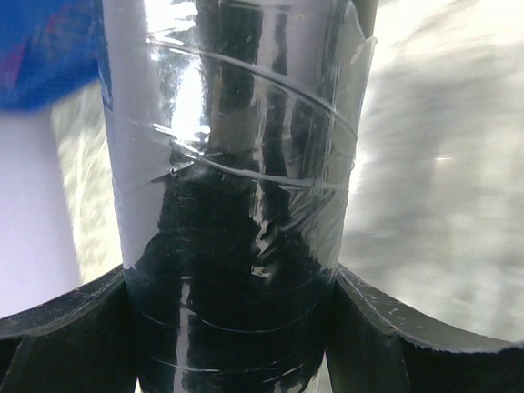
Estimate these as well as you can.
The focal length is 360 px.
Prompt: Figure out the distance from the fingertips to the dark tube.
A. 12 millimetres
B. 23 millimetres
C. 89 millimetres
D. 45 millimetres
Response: C. 89 millimetres

